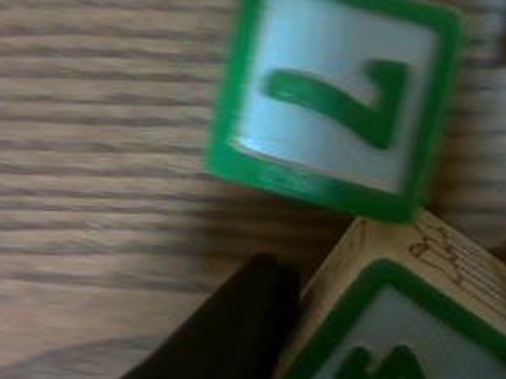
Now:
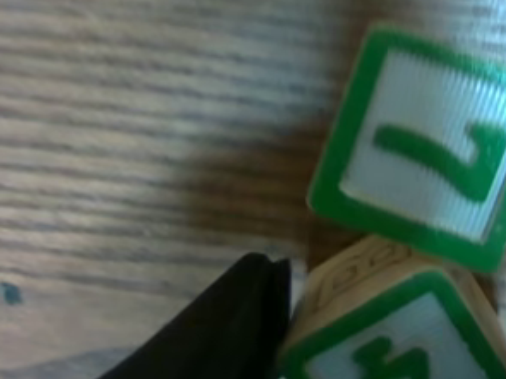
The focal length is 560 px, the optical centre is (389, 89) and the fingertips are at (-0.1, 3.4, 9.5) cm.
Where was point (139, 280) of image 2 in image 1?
[91, 273]
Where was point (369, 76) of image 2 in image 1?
[251, 19]
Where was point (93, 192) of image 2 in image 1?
[37, 188]
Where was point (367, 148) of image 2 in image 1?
[258, 97]
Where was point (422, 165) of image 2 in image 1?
[318, 112]
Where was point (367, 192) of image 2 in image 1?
[263, 146]
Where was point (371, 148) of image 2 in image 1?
[261, 97]
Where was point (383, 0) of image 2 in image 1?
out of view
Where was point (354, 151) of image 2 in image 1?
[244, 101]
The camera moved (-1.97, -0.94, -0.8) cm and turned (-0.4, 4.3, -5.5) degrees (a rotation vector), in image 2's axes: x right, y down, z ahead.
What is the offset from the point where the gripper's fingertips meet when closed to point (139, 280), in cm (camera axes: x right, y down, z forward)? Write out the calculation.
In image 1: (91, 273)
Lens distortion: small
Without the rotation = (91, 273) rotated by (0.4, -4.3, 5.5) degrees = (18, 244)
Parallax in x = 18 − 139 = -121 px
Pixels from centre = 18 − 389 = -371 px
Depth = (focal length × move right − pixels from centre × move ahead) / parallax = (560 × (-1.97) − (-371) × (-0.8)) / (-121) = (-1103.2 − 296.8) / (-121) = -1400 / (-121) = 11.6 cm
Right of the camera = (x − centre x) × depth / focal length = (139 − 389) × 11.6 / 560 = -5.2 cm
Down from the camera = (y − centre y) × depth / focal length = (280 − 89) × 11.6 / 560 = 4.0 cm
Offset = (right, down, depth) − fingertips = (-5.2, 4.0, 11.6) − (-0.1, 3.4, 9.5) = (-5.1, 0.6, 2.1) cm
Between the fingers? no
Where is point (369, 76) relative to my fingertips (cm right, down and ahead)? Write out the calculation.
In image 1: (251, 19)
Lens distortion: small
Without the rotation = (251, 19) rotated by (0.4, -4.3, 5.5) degrees = (213, -2)
Parallax in x = 213 − 369 = -156 px
Pixels from centre = 213 − 389 = -176 px
Depth = (focal length × move right − pixels from centre × move ahead) / parallax = (560 × (-1.97) − (-176) × (-0.8)) / (-156) = (-1103.2 − 140.8) / (-156) = -1244 / (-156) = 8.0 cm
Right of the camera = (x − centre x) × depth / focal length = (369 − 389) × 8.0 / 560 = -0.3 cm
Down from the camera = (y − centre y) × depth / focal length = (76 − 89) × 8.0 / 560 = -0.2 cm
Offset = (right, down, depth) − fingertips = (-0.3, -0.2, 8.0) − (-0.1, 3.4, 9.5) = (-0.2, -3.6, -1.5) cm
Between the fingers? no
